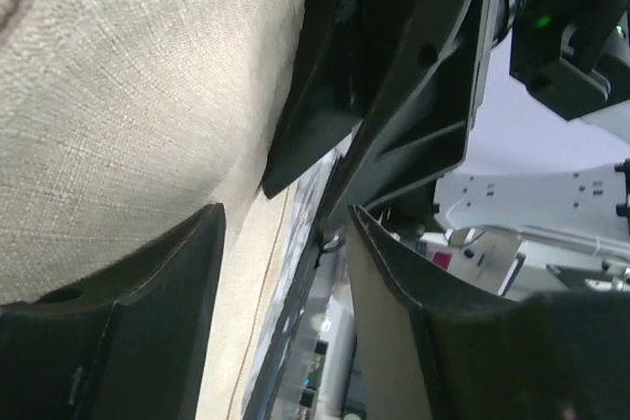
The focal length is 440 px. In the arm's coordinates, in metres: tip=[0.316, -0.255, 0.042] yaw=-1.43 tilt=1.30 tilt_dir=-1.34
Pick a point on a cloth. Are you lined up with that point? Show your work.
Cloth: at (123, 23)
Where the gripper would land if lowered vertically: (210, 198)
Offset right in the picture ≈ -0.019 m
Offset up in the picture ≈ 0.077 m
Picture right, in the arm's axes = (cos(yaw), sin(yaw)) = (cos(-1.43), sin(-1.43)) = (0.140, -0.990)
Picture up, in the arm's axes = (-sin(yaw), cos(yaw)) = (0.990, 0.140)
Move = offset right × picture right + offset up × picture up = -0.019 × (0.140, -0.990) + 0.077 × (0.990, 0.140) = (0.074, 0.030) m
New position = tip + move = (0.316, -0.255) + (0.074, 0.030) = (0.390, -0.225) m
Distance to move = √(0.074² + 0.030²) = 0.080 m
Lined up (within 0.02 m)? 0.080 ≥ 0.02, so no
